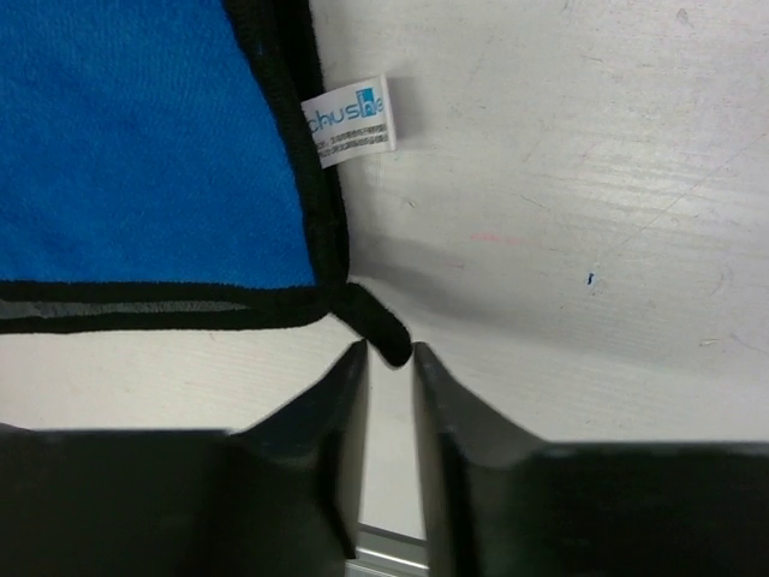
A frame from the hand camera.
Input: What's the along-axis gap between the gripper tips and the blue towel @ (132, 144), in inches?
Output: Roughly 2.1 in ahead of the tips.
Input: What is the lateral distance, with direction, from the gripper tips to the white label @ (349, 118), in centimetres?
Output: 1.2 cm to the left.
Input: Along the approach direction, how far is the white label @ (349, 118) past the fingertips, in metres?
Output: Something like 0.046 m.
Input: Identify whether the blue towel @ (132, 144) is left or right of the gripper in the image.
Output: I'm going with left.
